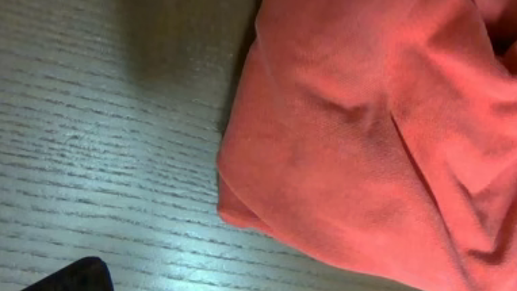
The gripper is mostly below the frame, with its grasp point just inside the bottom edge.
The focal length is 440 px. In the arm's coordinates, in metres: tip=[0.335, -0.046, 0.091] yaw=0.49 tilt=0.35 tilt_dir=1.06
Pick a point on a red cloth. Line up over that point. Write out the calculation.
Red cloth: at (498, 11)
Spot straight below the gripper: (255, 155)
Gap right in the image ≈ 0.110 m
Gap up in the image ≈ 0.055 m
Image right, in the arm's axes = (cos(yaw), sin(yaw)) = (cos(0.49), sin(0.49)) = (0.882, 0.471)
Image up, in the arm's axes = (-sin(yaw), cos(yaw)) = (-0.471, 0.882)
Move = gap right · image right + gap up · image up = 0.110 · (0.882, 0.471) + 0.055 · (-0.471, 0.882) = (0.071, 0.100) m
New position = tip + move = (0.335, -0.046) + (0.071, 0.100) = (0.406, 0.054) m
Distance to move = √(0.071² + 0.100²) = 0.123 m
Lined up to begin with (within 0.02 m)? 0.123 ≥ 0.02, so no
